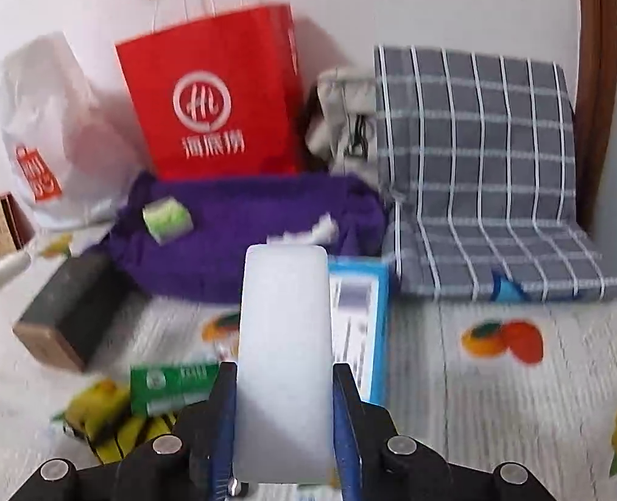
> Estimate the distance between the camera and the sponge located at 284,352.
Around 106 mm.
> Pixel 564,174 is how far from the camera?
Around 395 mm.
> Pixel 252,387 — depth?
Around 102 mm.
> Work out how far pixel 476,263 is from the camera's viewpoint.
Around 357 mm.
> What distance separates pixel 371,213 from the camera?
Around 416 mm.
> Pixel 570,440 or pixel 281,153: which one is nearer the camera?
Pixel 570,440.
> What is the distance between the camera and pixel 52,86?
Around 402 mm.
